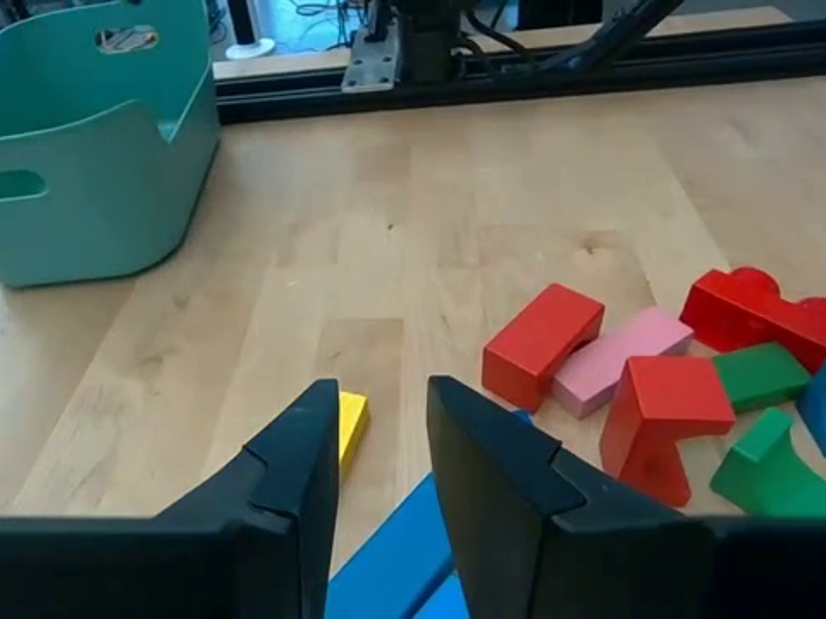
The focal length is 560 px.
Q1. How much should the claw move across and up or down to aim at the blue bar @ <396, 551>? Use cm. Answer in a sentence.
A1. To point right at the blue bar @ <396, 551>, I need to shift 1.5 centimeters to the right and 10.6 centimeters down.

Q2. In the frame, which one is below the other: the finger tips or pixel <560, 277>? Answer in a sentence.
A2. The finger tips appear below pixel <560, 277> in the frame.

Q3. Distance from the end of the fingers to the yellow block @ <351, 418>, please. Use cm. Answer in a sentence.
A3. The distance separating the yellow block @ <351, 418> from the fingertips is 15.8 centimeters.

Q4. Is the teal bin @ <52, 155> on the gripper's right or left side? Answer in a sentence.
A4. Horizontally, the teal bin @ <52, 155> is offset from the gripper to the left.

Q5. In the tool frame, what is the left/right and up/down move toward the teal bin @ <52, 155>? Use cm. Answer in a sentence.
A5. To center the teal bin @ <52, 155> on the tool axis, the gripper moves 16.9 centimeters to the left and 3.4 centimeters up.

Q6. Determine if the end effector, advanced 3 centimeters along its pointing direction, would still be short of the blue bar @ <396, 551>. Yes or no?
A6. yes

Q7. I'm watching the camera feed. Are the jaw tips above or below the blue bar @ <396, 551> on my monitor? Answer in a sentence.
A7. In the shot, the jaw tips are above the blue bar @ <396, 551>.

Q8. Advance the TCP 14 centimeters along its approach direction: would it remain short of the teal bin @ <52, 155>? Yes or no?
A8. yes

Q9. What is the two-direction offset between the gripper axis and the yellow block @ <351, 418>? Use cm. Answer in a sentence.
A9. The in-plane displacement from the gripper axis to the yellow block @ <351, 418> amounts to 0.1 centimeters to the left and 8.1 centimeters down.

